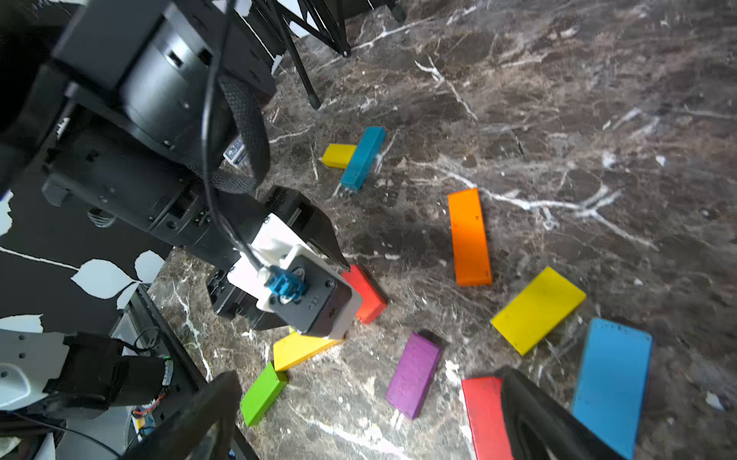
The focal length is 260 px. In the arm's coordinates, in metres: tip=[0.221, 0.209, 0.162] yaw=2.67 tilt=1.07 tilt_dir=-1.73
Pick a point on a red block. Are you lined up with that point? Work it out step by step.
Red block: at (482, 390)
Where the gripper would land if lowered straight down: (459, 390)
Gap right in the picture: about 0.020 m
Gap up in the picture: about 0.000 m
Picture right, in the arm's axes = (cos(yaw), sin(yaw)) = (cos(2.67), sin(2.67)) = (-0.891, 0.454)
Picture up, in the arm's axes = (-sin(yaw), cos(yaw)) = (-0.454, -0.891)
Move = gap right * picture right + gap up * picture up = 0.020 * (-0.891, 0.454) + 0.000 * (-0.454, -0.891) = (-0.018, 0.009) m
Target = tip + move = (0.221, 0.209) + (-0.018, 0.009) = (0.203, 0.218) m
Distance to move = sqrt((-0.018)^2 + 0.009^2) = 0.02012 m
Lined up (within 0.02 m)? 0.02012 >= 0.02, so no
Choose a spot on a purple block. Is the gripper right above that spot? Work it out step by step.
Purple block: at (415, 368)
Where the gripper would land if lowered straight down: (459, 390)
Gap right in the picture: about -0.031 m
Gap up in the picture: about 0.016 m
Picture right, in the arm's axes = (cos(yaw), sin(yaw)) = (cos(2.67), sin(2.67)) = (-0.891, 0.454)
Picture up, in the arm's axes = (-sin(yaw), cos(yaw)) = (-0.454, -0.891)
Move = gap right * picture right + gap up * picture up = -0.031 * (-0.891, 0.454) + 0.016 * (-0.454, -0.891) = (0.020, -0.028) m
Target = tip + move = (0.221, 0.209) + (0.020, -0.028) = (0.241, 0.181) m
Distance to move = sqrt(0.020^2 + (-0.028)^2) = 0.034 m
Lined up (within 0.02 m)? 0.034 >= 0.02, so no
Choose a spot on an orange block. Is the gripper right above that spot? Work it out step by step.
Orange block: at (464, 203)
Where the gripper would land if lowered straight down: (459, 390)
Gap right in the picture: about 0.035 m
Gap up in the picture: about 0.151 m
Picture right, in the arm's axes = (cos(yaw), sin(yaw)) = (cos(2.67), sin(2.67)) = (-0.891, 0.454)
Picture up, in the arm's axes = (-sin(yaw), cos(yaw)) = (-0.454, -0.891)
Move = gap right * picture right + gap up * picture up = 0.035 * (-0.891, 0.454) + 0.151 * (-0.454, -0.891) = (-0.100, -0.119) m
Target = tip + move = (0.221, 0.209) + (-0.100, -0.119) = (0.121, 0.090) m
Distance to move = sqrt((-0.100)^2 + (-0.119)^2) = 0.155 m
Lined up (within 0.02 m)? 0.155 >= 0.02, so no
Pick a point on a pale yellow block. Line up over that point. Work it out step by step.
Pale yellow block: at (551, 298)
Where the gripper would land if lowered straight down: (459, 390)
Gap right in the picture: about 0.080 m
Gap up in the picture: about 0.057 m
Picture right, in the arm's axes = (cos(yaw), sin(yaw)) = (cos(2.67), sin(2.67)) = (-0.891, 0.454)
Picture up, in the arm's axes = (-sin(yaw), cos(yaw)) = (-0.454, -0.891)
Move = gap right * picture right + gap up * picture up = 0.080 * (-0.891, 0.454) + 0.057 * (-0.454, -0.891) = (-0.097, -0.014) m
Target = tip + move = (0.221, 0.209) + (-0.097, -0.014) = (0.124, 0.195) m
Distance to move = sqrt((-0.097)^2 + (-0.014)^2) = 0.098 m
Lined up already (within 0.02 m)? 0.098 >= 0.02, so no
